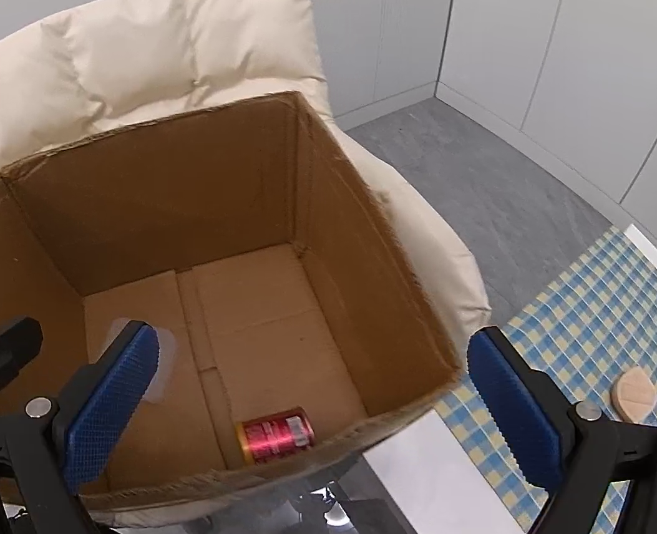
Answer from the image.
Operator: I'm wondering how far the spot at (97, 421) is from the blue checked cloth near (584, 318).
A. 0.248 m
B. 0.067 m
C. 0.478 m
D. 0.129 m
Robot: C.
Operator: Measure the straight-line distance from the spot at (0, 106) to the spot at (305, 92).
A. 0.989 m
B. 0.636 m
C. 0.409 m
D. 0.263 m
Robot: C.
Operator: Checking: how far is the spot at (499, 62) from my camera right now?
A. 1.773 m
B. 1.151 m
Robot: B.
Operator: How far is the blue checked cloth near (584, 318) from me, looking through this camera?
A. 0.386 m
B. 1.379 m
C. 0.730 m
Robot: A.
Operator: Tell me the depth offset from the spot at (0, 106) to the spot at (346, 98).
A. 0.900 m
B. 1.411 m
C. 2.212 m
D. 0.575 m
Robot: A.
Operator: Given 0.7 m, is the spot at (305, 92) nearer the camera than that?
A. No
B. Yes
Robot: B.
